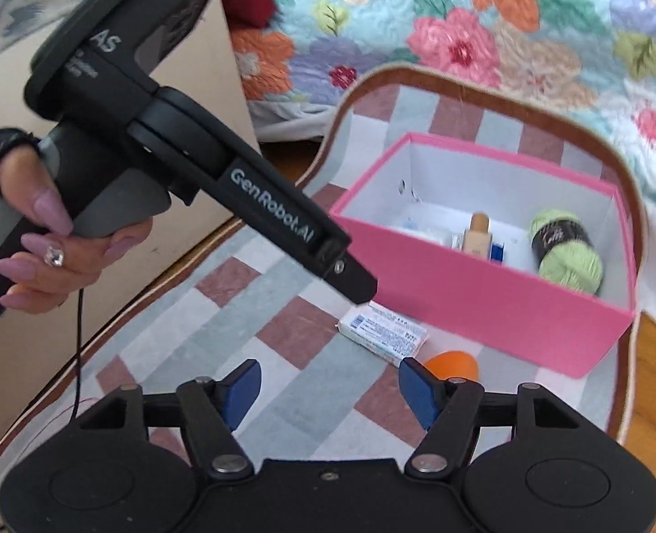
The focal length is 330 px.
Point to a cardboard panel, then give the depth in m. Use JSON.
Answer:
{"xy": [214, 67], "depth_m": 0.395}

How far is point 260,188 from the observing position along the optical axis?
0.10 metres

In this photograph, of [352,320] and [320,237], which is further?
[352,320]

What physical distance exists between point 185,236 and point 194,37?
290mm

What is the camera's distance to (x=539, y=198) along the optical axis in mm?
362

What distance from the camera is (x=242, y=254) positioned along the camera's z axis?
0.46 m

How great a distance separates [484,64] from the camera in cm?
39.1

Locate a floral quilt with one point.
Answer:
(536,31)

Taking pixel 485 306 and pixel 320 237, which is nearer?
pixel 320 237

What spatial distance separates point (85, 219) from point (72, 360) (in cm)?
39.1

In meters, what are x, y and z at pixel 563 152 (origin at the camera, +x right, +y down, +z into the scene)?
(0.311, -0.159, 0.350)

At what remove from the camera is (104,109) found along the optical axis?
0.276 ft

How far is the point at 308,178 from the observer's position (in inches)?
22.52

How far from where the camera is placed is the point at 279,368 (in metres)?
0.32

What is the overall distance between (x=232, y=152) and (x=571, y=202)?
410mm

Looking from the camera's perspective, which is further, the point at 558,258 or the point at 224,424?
the point at 558,258

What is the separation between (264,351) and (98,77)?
300mm

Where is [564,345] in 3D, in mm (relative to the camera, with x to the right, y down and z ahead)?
(211, 66, 239)

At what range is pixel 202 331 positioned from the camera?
371mm
